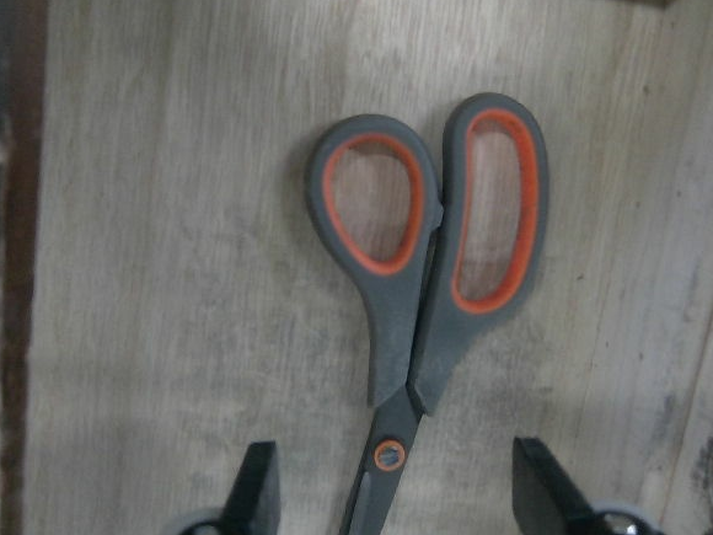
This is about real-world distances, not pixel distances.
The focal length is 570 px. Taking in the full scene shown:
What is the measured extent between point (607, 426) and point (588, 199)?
0.254ft

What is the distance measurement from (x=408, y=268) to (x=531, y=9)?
0.09 meters

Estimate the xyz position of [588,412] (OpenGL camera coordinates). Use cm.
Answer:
(8.3, -5.2, -20.6)

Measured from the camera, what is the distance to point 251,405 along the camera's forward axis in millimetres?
187

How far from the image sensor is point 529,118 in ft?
0.59

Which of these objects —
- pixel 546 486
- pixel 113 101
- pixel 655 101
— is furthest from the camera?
pixel 655 101

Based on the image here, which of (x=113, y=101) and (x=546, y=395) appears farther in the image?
(x=546, y=395)

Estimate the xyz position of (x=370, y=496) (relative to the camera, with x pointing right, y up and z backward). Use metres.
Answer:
(0.005, -0.078, -0.195)

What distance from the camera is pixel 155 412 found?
182mm

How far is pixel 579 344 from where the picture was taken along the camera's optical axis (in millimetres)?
204

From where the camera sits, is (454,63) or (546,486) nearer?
(546,486)

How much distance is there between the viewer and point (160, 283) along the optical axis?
0.17 metres

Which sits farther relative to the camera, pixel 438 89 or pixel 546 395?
pixel 546 395

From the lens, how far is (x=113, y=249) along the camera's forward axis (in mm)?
171

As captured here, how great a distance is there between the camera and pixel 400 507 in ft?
0.67

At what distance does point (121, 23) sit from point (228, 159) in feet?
0.15

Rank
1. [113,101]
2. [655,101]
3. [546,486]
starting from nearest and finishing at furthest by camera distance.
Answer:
[546,486], [113,101], [655,101]

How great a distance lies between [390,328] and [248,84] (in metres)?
0.09

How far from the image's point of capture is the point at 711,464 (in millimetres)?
160

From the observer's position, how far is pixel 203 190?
172 mm

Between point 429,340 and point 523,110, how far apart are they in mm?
79

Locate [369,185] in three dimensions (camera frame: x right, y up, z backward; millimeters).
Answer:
(4, 26, -181)

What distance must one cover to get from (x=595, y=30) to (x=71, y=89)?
0.16 metres
